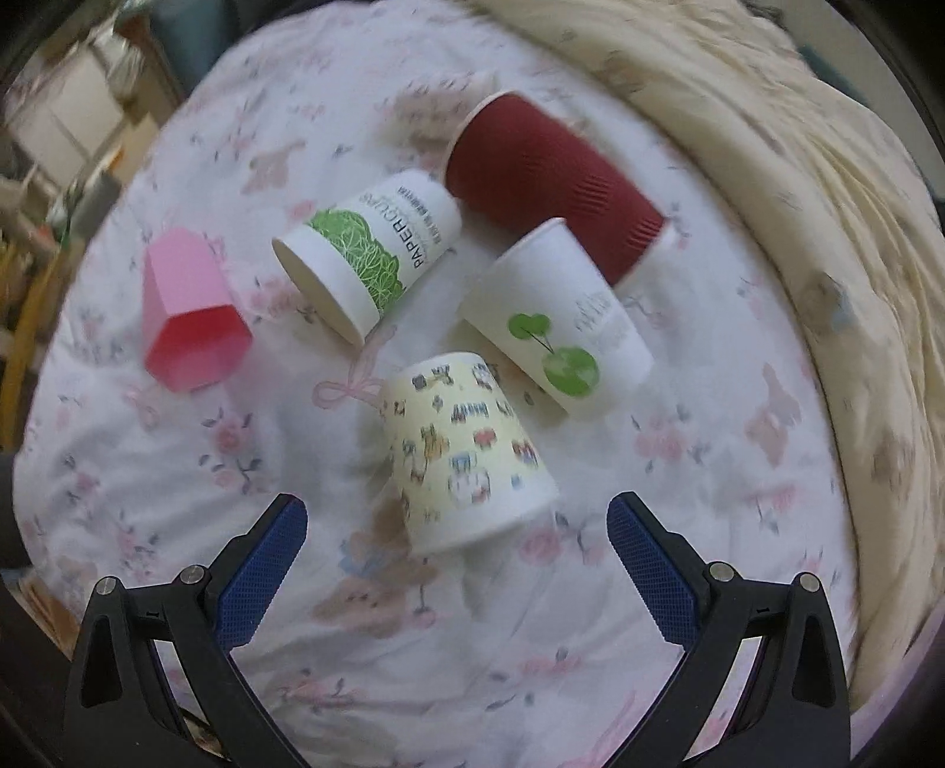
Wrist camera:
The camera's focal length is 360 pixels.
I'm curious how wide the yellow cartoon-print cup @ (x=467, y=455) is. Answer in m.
~0.056 m
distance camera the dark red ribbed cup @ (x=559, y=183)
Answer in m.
~0.162 m
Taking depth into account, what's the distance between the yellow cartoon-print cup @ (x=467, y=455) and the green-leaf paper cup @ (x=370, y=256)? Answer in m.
~0.095 m
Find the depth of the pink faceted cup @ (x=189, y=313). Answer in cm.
~13.9 cm
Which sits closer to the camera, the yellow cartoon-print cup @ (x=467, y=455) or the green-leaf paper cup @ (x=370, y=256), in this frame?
the yellow cartoon-print cup
